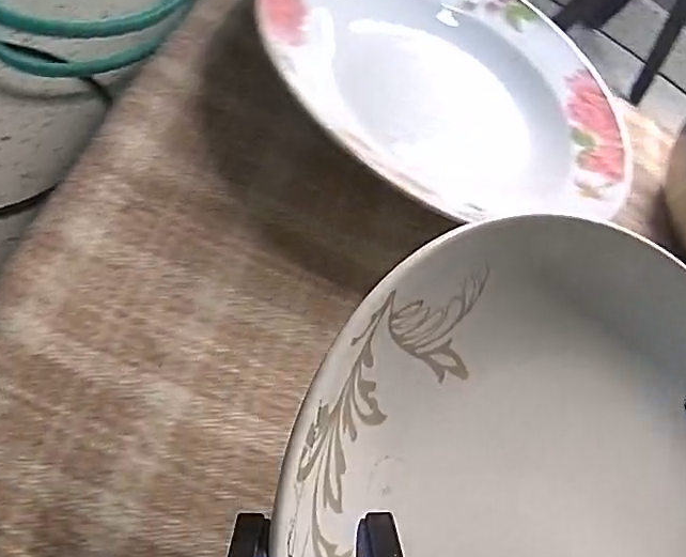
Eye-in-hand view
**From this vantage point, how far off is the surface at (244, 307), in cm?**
21.4

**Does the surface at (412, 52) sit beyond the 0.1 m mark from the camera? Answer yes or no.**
Yes.

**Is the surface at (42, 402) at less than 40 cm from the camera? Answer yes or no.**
Yes.

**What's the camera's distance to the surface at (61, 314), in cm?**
18.7

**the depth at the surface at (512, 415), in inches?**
6.3

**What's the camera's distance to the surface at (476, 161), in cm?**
28.5

